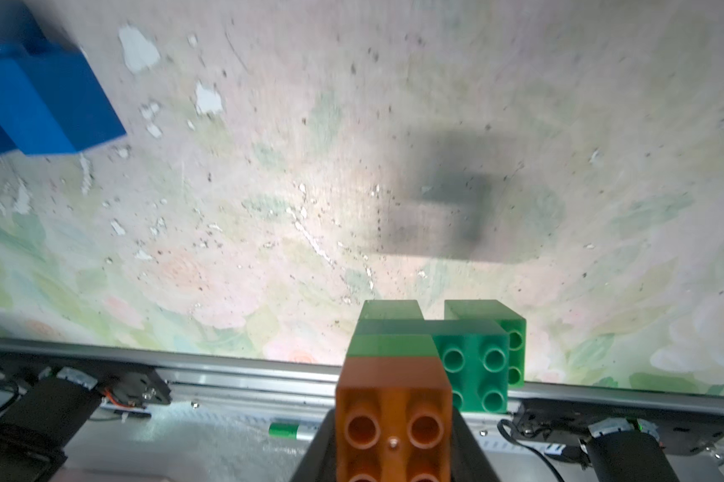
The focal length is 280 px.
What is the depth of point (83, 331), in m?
0.298
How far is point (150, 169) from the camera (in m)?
0.182
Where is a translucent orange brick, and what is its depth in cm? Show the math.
Location: (395, 392)
Endpoints: (336, 428), (451, 428)
Size in pixels = 451 - 336 = 115 px
Real size ~ 2.7 cm
Distance = focal length * real size / size in pixels = 280 * 2.7 / 115 = 6.6 cm
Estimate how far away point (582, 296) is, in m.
0.207
